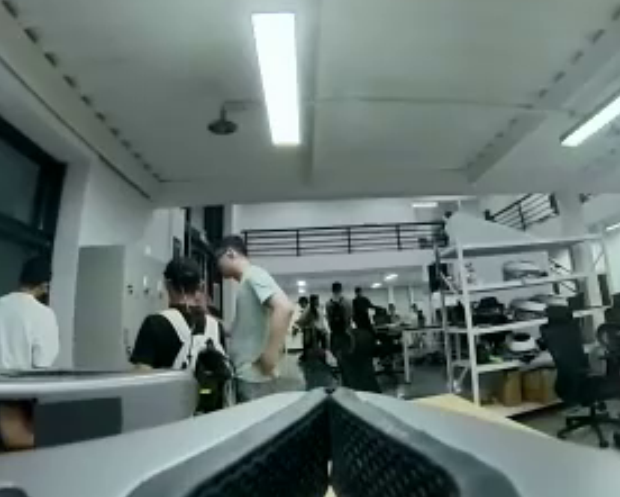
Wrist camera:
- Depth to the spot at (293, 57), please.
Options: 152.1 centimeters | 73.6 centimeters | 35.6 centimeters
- 152.1 centimeters
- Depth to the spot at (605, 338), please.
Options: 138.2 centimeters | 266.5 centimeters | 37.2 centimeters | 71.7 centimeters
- 266.5 centimeters
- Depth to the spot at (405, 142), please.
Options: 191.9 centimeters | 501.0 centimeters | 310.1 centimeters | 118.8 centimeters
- 310.1 centimeters
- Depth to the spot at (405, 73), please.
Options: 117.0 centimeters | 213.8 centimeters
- 213.8 centimeters
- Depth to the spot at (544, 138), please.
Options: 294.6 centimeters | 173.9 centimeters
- 294.6 centimeters
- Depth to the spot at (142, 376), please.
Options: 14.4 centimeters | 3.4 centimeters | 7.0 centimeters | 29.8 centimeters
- 14.4 centimeters
